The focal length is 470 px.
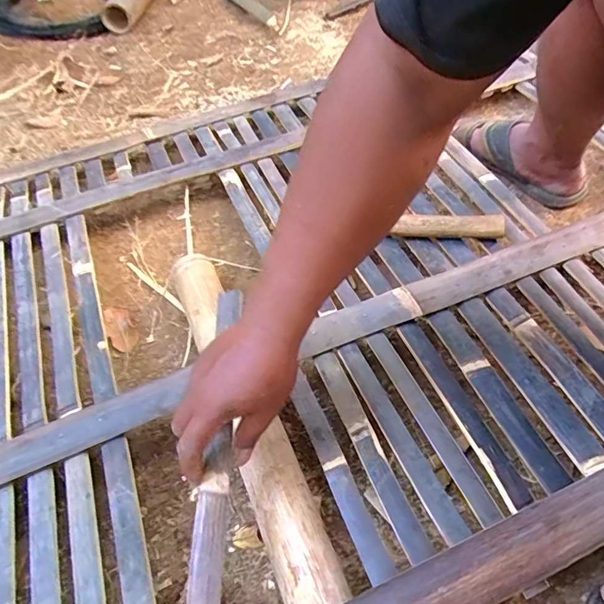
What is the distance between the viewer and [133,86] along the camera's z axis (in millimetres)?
1063

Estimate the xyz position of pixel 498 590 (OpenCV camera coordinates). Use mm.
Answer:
(162, 238, 360)

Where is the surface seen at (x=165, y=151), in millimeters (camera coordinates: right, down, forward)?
(-236, -262, 890)

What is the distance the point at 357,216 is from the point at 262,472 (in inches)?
10.47

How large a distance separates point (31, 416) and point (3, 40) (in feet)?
3.547

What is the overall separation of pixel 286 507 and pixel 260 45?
1032 millimetres

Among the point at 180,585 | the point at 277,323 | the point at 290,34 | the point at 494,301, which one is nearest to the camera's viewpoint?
the point at 277,323

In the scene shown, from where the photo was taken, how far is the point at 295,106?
938 millimetres

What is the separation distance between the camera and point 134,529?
438 millimetres

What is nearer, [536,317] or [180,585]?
[180,585]

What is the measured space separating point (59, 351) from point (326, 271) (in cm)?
38.3

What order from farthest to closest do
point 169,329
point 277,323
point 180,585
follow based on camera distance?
point 169,329 > point 180,585 > point 277,323

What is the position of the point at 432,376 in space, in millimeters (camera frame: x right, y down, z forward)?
(145, 84, 506)

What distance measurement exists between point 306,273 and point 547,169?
51.4 cm

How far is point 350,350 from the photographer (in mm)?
539

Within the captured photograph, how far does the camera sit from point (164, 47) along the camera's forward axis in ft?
3.824

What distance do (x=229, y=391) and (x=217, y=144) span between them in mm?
594

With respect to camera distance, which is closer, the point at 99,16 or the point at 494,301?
the point at 494,301

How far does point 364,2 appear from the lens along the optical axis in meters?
1.228

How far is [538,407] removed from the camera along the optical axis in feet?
1.540

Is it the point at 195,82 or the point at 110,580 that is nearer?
the point at 110,580

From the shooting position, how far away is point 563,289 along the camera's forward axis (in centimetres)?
57.3

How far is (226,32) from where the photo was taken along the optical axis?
116.4 centimetres
